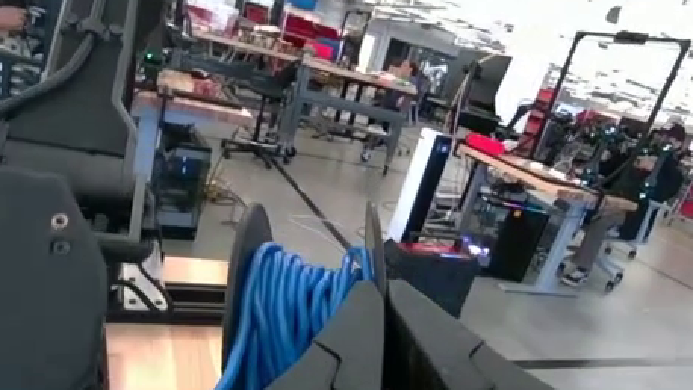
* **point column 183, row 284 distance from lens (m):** 0.6
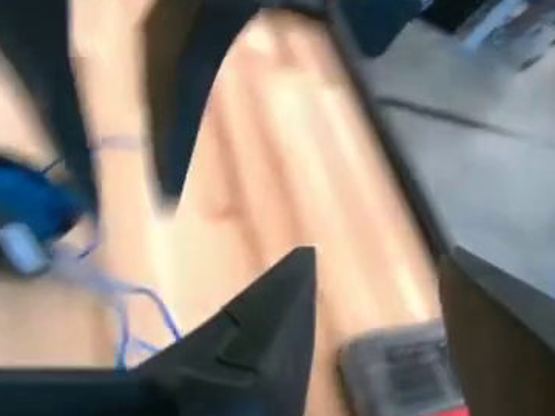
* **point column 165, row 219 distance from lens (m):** 0.4
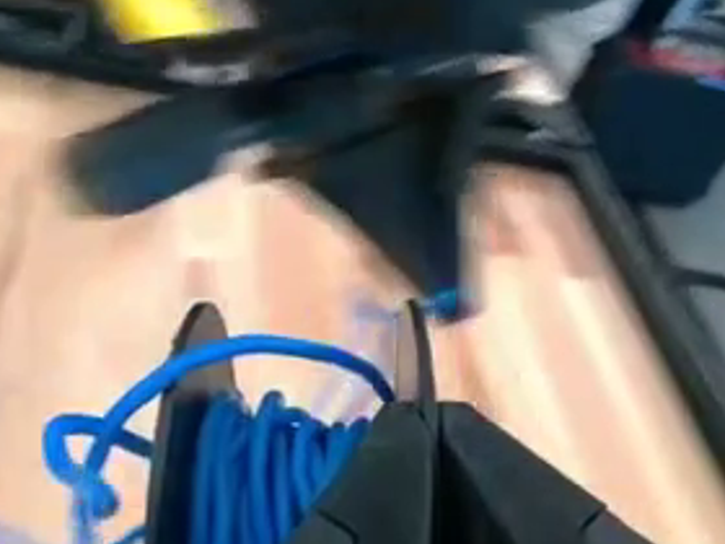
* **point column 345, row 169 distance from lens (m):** 0.3
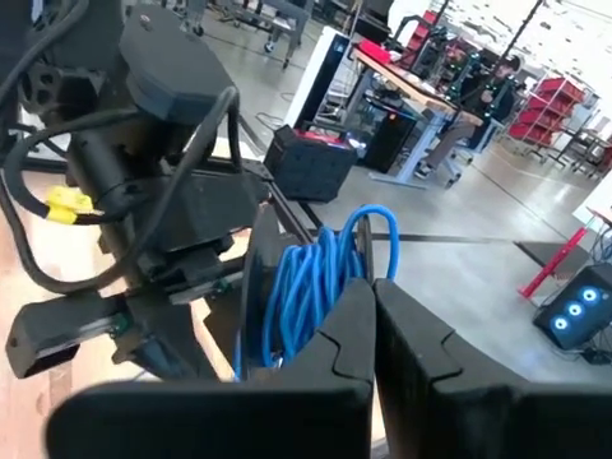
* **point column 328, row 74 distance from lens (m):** 2.3
